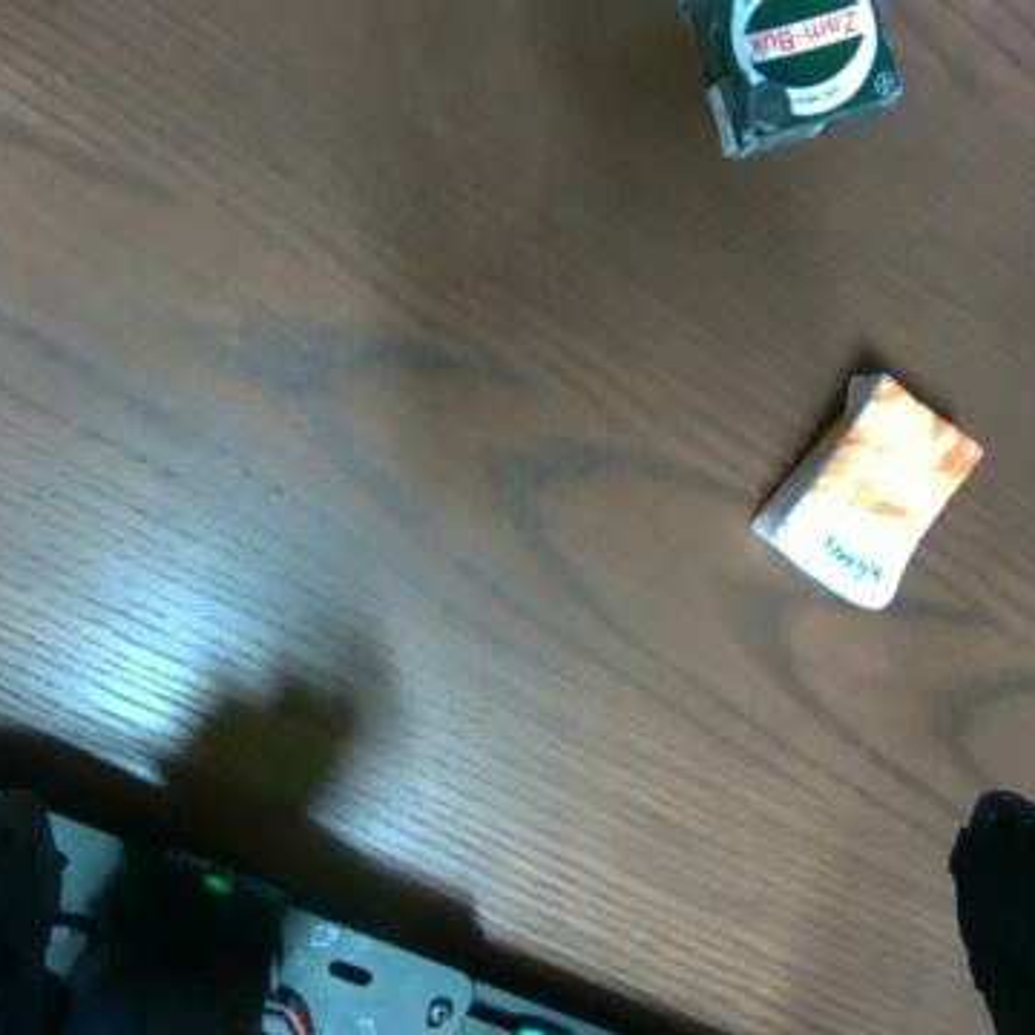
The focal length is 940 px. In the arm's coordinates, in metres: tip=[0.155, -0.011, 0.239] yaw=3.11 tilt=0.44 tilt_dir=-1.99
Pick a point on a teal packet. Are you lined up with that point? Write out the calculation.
Teal packet: at (800, 73)
Spot straight below the gripper: (376, 573)
Error right in the image ~ 0.144 m
Error up in the image ~ 0.178 m
Image right, in the arm's axes = (cos(yaw), sin(yaw)) = (cos(3.11), sin(3.11)) = (-1.000, 0.032)
Image up, in the arm's axes = (-sin(yaw), cos(yaw)) = (-0.032, -1.000)
Move = error right * image right + error up * image up = 0.144 * (-1.000, 0.032) + 0.178 * (-0.032, -1.000) = (-0.150, -0.173) m
Goal = tip + move = (0.155, -0.011) + (-0.150, -0.173) = (0.005, -0.184) m
Distance to move = sqrt((-0.150)**2 + (-0.173)**2) = 0.229 m
Lined up (within 0.02 m)? 0.229 >= 0.02, so no
